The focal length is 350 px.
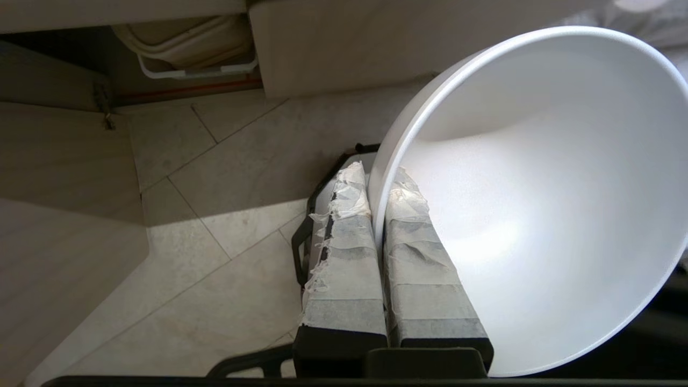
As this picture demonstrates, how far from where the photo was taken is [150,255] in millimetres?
1094

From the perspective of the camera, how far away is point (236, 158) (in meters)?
1.093

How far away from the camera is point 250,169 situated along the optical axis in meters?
1.107

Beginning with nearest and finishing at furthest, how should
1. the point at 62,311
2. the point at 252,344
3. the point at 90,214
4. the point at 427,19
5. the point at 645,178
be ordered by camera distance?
the point at 645,178, the point at 427,19, the point at 62,311, the point at 90,214, the point at 252,344

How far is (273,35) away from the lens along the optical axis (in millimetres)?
330

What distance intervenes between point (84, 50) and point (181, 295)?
2.468ft

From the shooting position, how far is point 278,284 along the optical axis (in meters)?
1.190

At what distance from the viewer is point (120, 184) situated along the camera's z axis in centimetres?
89.1

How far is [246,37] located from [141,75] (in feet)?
1.206

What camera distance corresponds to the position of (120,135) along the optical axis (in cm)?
91.7

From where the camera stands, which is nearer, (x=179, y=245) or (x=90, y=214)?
(x=90, y=214)

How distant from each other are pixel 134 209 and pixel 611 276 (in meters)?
1.084

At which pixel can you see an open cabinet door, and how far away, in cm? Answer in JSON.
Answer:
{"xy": [54, 162], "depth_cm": 63.6}

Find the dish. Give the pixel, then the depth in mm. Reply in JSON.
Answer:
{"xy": [538, 205], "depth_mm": 132}

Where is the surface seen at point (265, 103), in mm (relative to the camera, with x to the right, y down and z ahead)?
(-245, -296, 1080)

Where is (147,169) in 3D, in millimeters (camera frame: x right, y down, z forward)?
(-597, -89, 1046)

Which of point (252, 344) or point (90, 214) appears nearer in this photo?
point (90, 214)

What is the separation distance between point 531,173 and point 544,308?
0.050 m

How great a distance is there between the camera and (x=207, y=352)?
118.1cm
